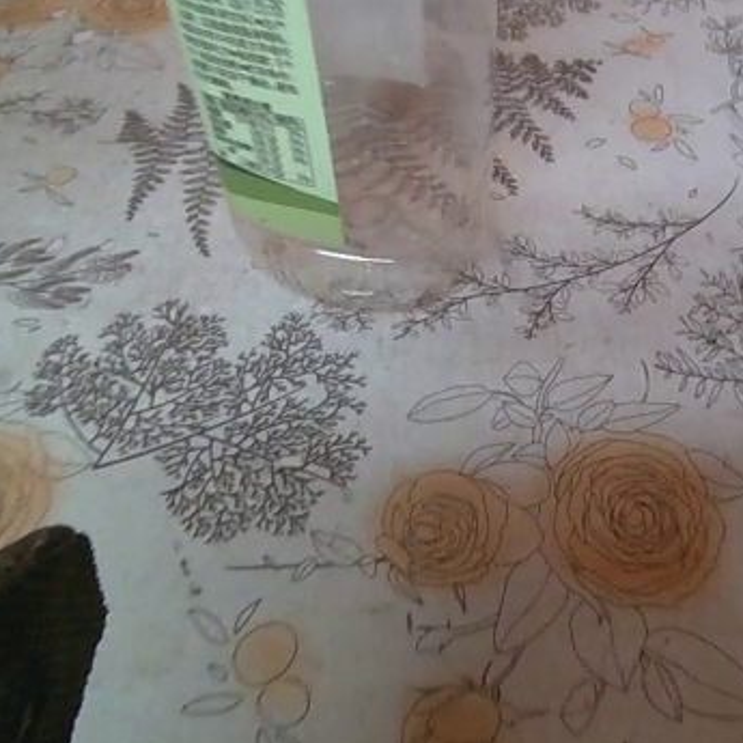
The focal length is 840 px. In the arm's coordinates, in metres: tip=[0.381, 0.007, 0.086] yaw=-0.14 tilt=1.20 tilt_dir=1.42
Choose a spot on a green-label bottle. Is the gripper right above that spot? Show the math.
Green-label bottle: at (326, 16)
Going straight down, the gripper lands at: (488, 737)
Error right in the picture ≈ -0.027 m
Error up in the picture ≈ 0.092 m
Picture right, in the arm's axes = (cos(yaw), sin(yaw)) = (cos(-0.14), sin(-0.14)) = (0.990, -0.140)
Picture up, in the arm's axes = (-sin(yaw), cos(yaw)) = (0.140, 0.990)
Move = error right * picture right + error up * picture up = -0.027 * (0.990, -0.140) + 0.092 * (0.140, 0.990) = (-0.014, 0.095) m
Goal = tip + move = (0.381, 0.007) + (-0.014, 0.095) = (0.367, 0.102) m
Length of the move = sqrt((-0.014)^2 + 0.095^2) = 0.096 m
Lined up (within 0.02 m)? 0.096 >= 0.02, so no
